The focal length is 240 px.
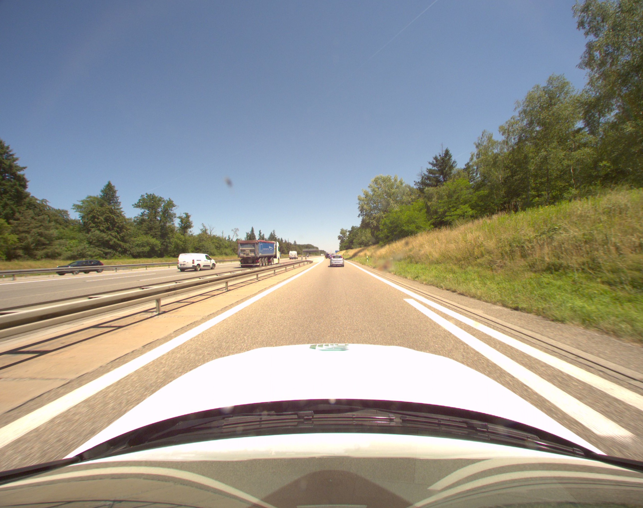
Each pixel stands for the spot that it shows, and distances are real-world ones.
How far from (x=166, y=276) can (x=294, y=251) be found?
60.1 meters

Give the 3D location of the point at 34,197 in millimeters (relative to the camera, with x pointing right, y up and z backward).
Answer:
(-75396, 13985, -62221)

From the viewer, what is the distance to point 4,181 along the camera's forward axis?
4986 cm

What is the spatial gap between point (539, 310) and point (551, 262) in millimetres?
2946

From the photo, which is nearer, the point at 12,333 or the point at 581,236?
the point at 12,333

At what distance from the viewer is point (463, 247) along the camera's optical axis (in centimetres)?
1212

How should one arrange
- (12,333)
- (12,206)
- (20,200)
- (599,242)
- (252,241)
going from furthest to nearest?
(20,200) → (12,206) → (252,241) → (599,242) → (12,333)

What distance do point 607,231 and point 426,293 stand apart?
5.13 m

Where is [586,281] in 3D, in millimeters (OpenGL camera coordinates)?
(6413, -708, -5920)

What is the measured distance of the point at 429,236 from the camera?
20.9 meters

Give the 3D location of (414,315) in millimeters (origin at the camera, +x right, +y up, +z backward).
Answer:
(2147, -1499, -5828)

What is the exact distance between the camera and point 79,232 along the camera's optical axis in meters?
78.7

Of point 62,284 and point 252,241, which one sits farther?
point 252,241

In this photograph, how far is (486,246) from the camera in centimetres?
1117

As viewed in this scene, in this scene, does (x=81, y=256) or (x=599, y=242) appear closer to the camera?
(x=599, y=242)

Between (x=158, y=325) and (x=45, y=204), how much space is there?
91.8m

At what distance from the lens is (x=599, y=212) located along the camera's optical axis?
750cm

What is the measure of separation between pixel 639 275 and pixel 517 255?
3.57 m

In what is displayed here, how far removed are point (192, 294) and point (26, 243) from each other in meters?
68.7

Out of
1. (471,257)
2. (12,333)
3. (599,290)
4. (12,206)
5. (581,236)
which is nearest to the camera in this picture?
(12,333)

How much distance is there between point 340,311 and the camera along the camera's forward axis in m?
6.35

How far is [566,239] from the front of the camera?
24.9 feet

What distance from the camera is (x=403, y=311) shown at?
6.21 meters
